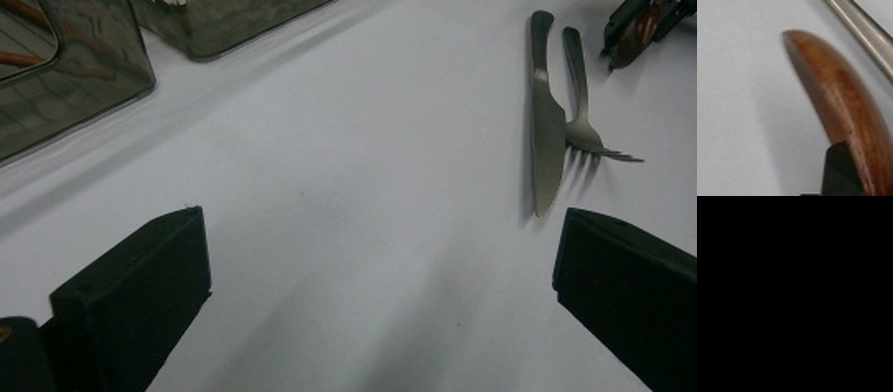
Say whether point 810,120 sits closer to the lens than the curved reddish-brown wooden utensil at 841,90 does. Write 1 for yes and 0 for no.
0
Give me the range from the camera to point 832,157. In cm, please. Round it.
Approximately 9 cm.
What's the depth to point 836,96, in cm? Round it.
Approximately 9 cm.
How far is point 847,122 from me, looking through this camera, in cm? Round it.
Approximately 9 cm.
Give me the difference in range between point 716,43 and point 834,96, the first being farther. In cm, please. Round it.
Approximately 5 cm.
